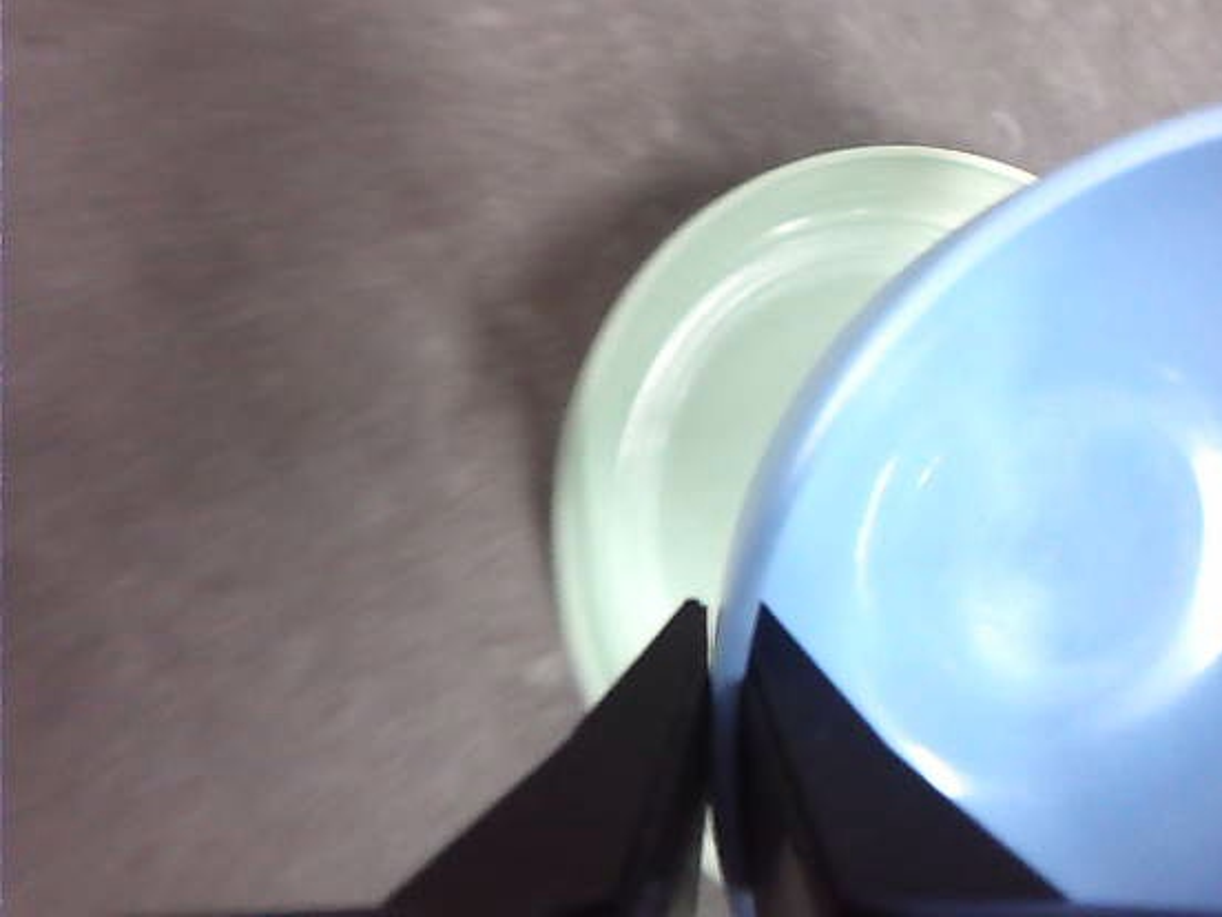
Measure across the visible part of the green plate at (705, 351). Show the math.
Physical size ≈ 15.0 cm
Edges: (560, 599), (893, 146)
Apparent size = sqrt((893 - 560)^2 + (599 - 146)^2) = 562 px
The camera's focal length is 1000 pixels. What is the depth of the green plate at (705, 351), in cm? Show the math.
Distance from the camera = focal length * physical size / apparent size = 1000 * 15.0 / 562 = 26.7 cm
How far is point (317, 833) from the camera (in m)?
0.229
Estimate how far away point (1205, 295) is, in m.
0.141
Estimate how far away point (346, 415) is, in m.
0.249
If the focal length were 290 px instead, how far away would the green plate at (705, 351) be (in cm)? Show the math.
Distance from the camera = focal length * physical size / apparent size = 290 * 15.0 / 562 = 7.7 cm
